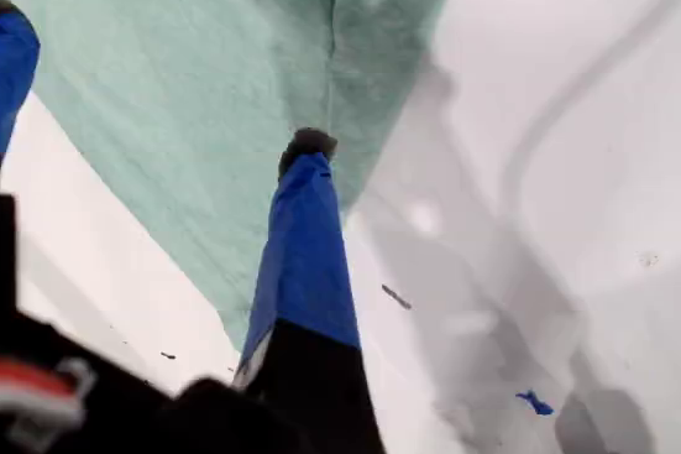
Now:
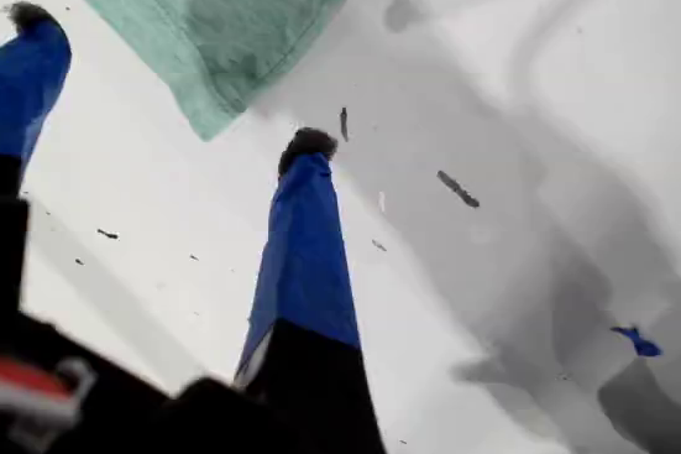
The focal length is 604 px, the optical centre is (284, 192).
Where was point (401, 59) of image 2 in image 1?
[348, 212]
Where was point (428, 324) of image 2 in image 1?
[394, 407]
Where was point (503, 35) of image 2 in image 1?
[403, 195]
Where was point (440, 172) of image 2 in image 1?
[383, 285]
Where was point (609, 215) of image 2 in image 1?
[491, 307]
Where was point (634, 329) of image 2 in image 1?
[530, 394]
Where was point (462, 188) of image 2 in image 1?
[399, 296]
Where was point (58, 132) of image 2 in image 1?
[131, 279]
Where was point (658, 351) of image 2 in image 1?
[550, 411]
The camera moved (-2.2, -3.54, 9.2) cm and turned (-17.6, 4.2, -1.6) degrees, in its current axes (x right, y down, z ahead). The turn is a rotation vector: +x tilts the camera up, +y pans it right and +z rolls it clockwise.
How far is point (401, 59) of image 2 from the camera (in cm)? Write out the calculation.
In image 1: (348, 212)
Lens distortion: small
Without the rotation = (348, 212) rotated by (17.6, -4.2, 1.6) degrees = (307, 24)
Disparity in x = 307 - 401 = -94 px
Pixels from centre = 307 - 284 = 23 px
Depth = (focal length * move right - pixels from centre * move ahead) / disparity = (604 * (-2.2) - 23 * 9.2) / (-94) = (-1328.8 - 211.6) / (-94) = -1540.4 / (-94) = 16.4 cm
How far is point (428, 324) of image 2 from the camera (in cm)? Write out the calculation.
In image 1: (394, 407)
Lens distortion: small
Without the rotation = (394, 407) rotated by (17.6, -4.2, 1.6) degrees = (340, 214)
Disparity in y = 214 - 324 = -110 px
Pixels from centre = 214 - 192 = 22 px
Depth = (focal length * move down - pixels from centre * move ahead) / disparity = (604 * (-3.54) - 22 * 9.2) / (-110) = (-2138.16 - 202.4) / (-110) = -2340.56 / (-110) = 21.3 cm
